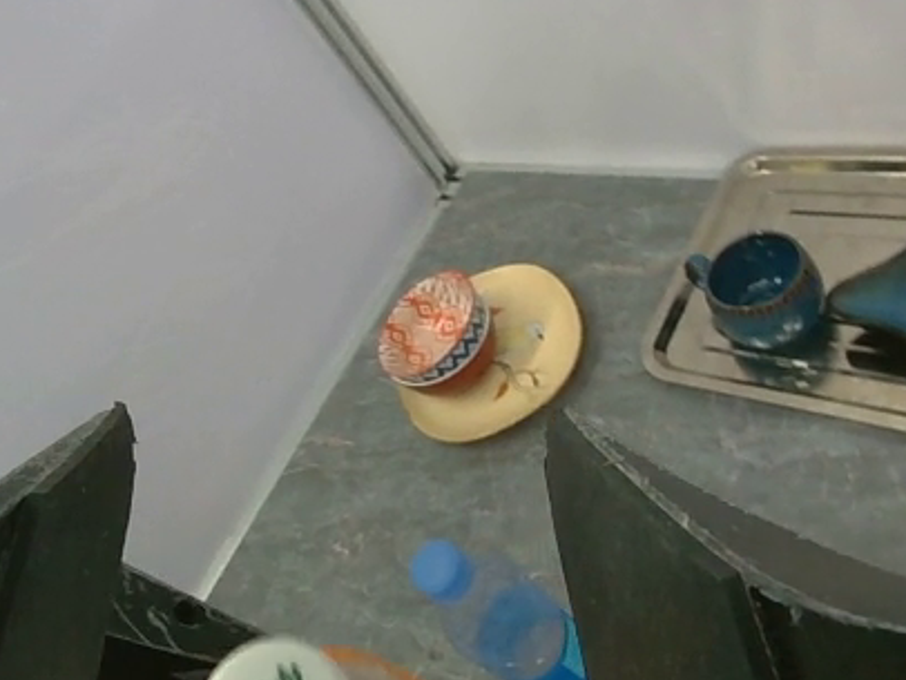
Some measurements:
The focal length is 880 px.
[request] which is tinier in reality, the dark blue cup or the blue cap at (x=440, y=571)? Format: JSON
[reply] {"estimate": "blue cap"}
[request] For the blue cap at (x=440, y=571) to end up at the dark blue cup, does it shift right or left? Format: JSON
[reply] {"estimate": "right"}
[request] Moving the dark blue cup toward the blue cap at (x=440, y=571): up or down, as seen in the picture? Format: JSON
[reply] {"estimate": "down"}
